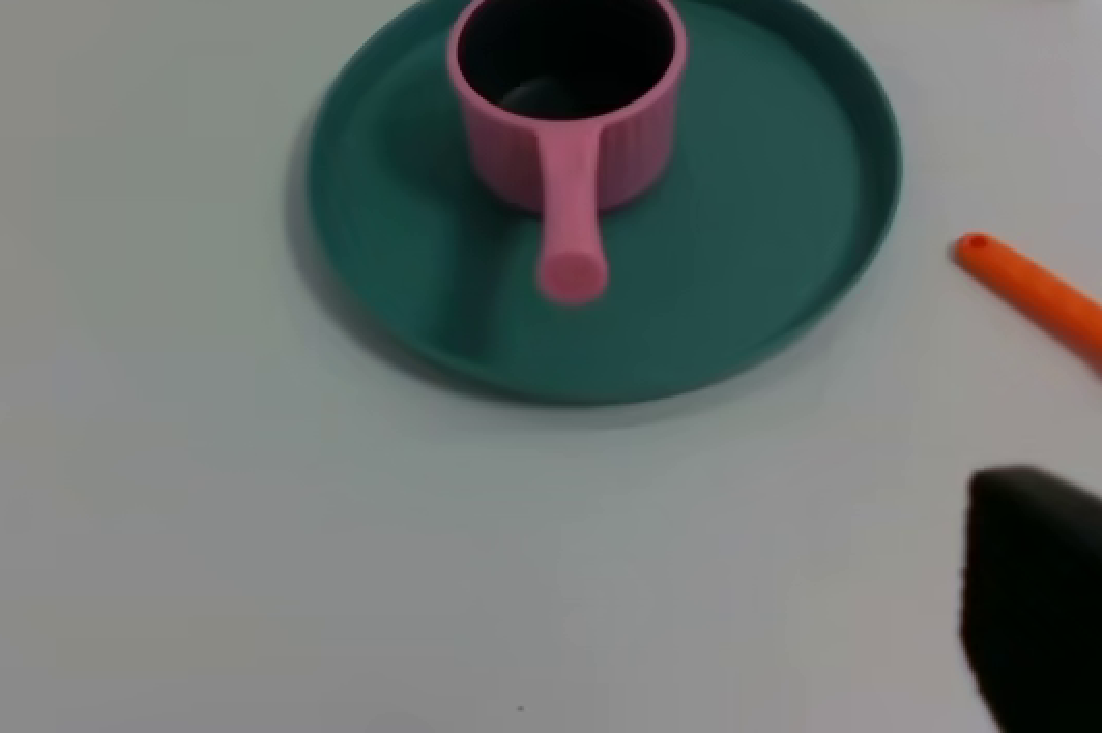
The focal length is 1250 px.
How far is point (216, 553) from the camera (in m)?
0.415
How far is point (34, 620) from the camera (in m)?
0.406
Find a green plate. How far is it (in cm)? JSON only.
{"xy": [765, 224], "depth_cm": 47.6}
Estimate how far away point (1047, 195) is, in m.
0.477
